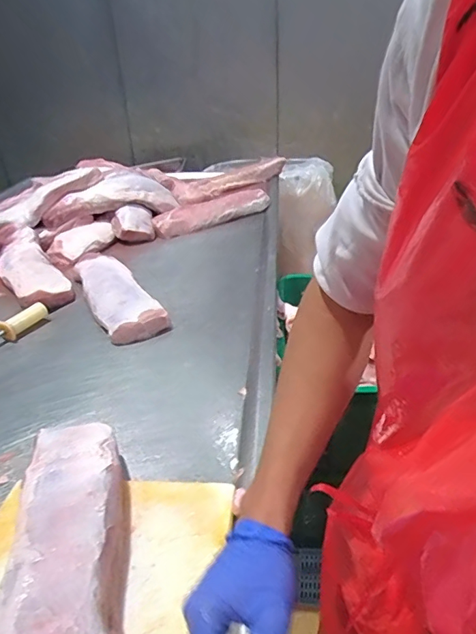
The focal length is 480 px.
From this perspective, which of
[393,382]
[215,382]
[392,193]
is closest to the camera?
[393,382]

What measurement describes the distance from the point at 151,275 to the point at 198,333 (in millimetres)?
320

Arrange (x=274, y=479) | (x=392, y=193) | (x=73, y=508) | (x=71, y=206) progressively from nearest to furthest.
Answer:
(x=392, y=193), (x=274, y=479), (x=73, y=508), (x=71, y=206)

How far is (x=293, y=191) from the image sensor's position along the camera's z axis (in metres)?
2.28

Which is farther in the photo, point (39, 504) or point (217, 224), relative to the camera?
point (217, 224)

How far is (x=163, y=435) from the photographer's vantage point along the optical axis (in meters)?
0.76

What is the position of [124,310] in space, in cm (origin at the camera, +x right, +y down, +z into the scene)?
(-24.5, -1.4, 104.4)

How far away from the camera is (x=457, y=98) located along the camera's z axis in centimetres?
23.1

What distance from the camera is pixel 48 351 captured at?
3.342 ft

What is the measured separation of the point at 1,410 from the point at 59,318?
338mm

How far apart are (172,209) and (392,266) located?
4.763ft

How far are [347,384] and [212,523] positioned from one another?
0.823ft

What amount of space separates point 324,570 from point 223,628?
0.25 metres

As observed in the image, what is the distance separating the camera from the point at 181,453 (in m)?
0.72

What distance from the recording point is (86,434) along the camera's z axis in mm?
674

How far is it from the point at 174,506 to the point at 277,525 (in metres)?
0.24

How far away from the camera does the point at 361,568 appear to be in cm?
43.1

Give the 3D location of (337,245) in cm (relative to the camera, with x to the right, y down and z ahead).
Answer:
(8.6, -6.3, 42.2)

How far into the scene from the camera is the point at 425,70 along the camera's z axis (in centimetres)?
26.7

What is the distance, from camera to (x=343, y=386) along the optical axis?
0.45m

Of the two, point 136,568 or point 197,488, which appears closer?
point 136,568

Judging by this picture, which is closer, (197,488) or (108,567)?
(108,567)

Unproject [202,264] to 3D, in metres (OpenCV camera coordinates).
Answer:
(-0.098, -0.146, 1.350)
